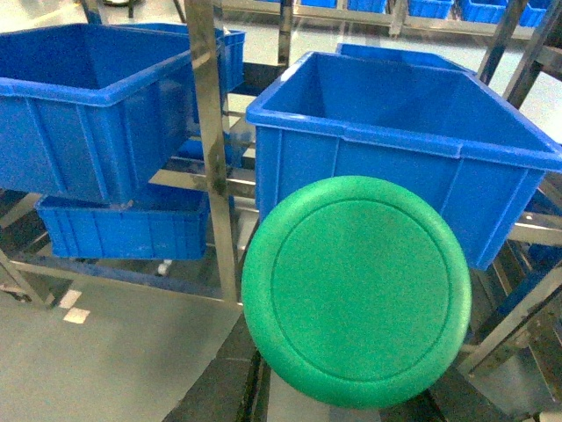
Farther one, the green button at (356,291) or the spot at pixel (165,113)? spot at pixel (165,113)
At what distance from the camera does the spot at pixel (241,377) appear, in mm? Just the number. 64
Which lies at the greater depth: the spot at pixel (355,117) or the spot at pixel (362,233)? spot at pixel (355,117)
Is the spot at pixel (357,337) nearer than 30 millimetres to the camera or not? no
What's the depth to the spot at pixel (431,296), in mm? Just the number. 64
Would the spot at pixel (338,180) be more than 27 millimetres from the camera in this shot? yes
